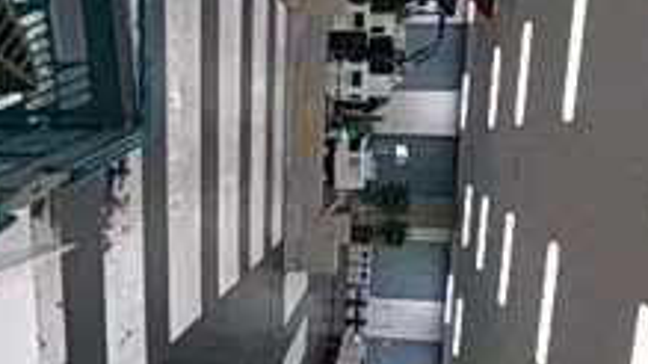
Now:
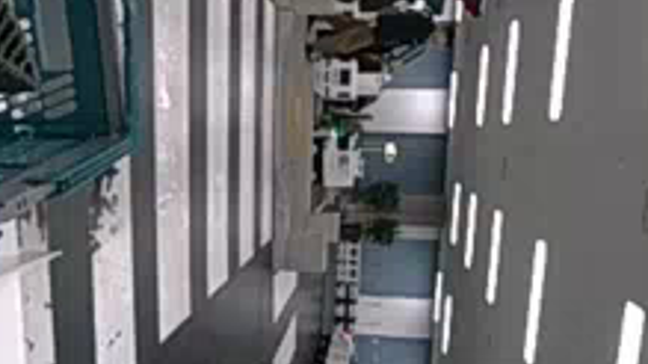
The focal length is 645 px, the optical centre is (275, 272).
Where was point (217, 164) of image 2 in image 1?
[228, 164]
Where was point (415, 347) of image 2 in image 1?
[426, 350]
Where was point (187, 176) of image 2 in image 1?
[199, 175]
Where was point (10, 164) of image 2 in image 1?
[24, 153]
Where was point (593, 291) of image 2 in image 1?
[606, 293]
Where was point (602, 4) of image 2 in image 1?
[616, 4]
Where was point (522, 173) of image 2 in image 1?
[534, 174]
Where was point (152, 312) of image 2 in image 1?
[163, 311]
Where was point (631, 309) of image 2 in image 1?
[645, 311]
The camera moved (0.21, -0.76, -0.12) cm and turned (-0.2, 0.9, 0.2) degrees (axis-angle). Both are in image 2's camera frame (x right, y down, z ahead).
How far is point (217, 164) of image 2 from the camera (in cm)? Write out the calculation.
Same point in image 1: (228, 164)
Lens distortion: small
With the camera's turn undone = (228, 164) rotated by (0.2, -0.9, -0.2) degrees = (217, 162)
Disparity in y = 162 - 164 = -2 px, too small to triangulate
Estimated depth: about 424.9 cm
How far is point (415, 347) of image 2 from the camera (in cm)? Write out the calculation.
Same point in image 1: (426, 350)
Lens distortion: small
With the camera's turn undone = (426, 350) rotated by (0.2, -0.9, -0.2) degrees = (416, 347)
Disparity in x = 416 - 415 = 1 px, too small to triangulate
Estimated depth: about 1091.6 cm
